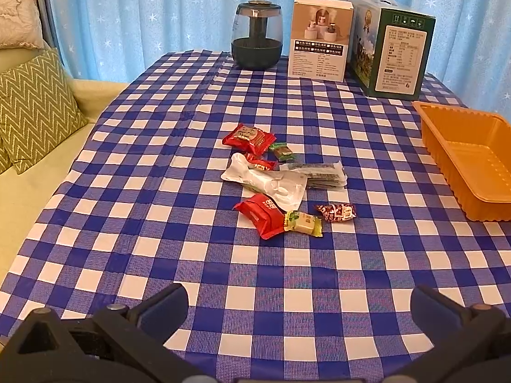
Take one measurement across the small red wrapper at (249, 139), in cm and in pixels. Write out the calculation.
Real size ~ 6.3 cm
Edge pixels: (230, 132), (268, 147)
Apparent size = sqrt((268 - 230)**2 + (147 - 132)**2) = 41 px
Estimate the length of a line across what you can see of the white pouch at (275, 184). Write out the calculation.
Real size ~ 10.6 cm
Edge pixels: (230, 164), (303, 197)
Apparent size = sqrt((303 - 230)**2 + (197 - 164)**2) = 80 px
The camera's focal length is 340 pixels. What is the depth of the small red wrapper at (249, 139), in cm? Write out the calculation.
Distance from the camera = focal length * real size / apparent size = 340 * 6.3 / 41 = 52.2 cm
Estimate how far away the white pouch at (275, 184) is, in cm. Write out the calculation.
Distance from the camera = focal length * real size / apparent size = 340 * 10.6 / 80 = 45.0 cm
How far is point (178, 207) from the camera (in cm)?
40.7
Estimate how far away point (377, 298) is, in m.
0.335
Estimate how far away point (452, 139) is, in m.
0.600
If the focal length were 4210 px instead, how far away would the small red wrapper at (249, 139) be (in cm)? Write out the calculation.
Distance from the camera = focal length * real size / apparent size = 4210 * 6.3 / 41 = 646.9 cm
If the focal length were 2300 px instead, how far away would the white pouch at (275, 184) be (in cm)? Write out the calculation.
Distance from the camera = focal length * real size / apparent size = 2300 * 10.6 / 80 = 304.8 cm
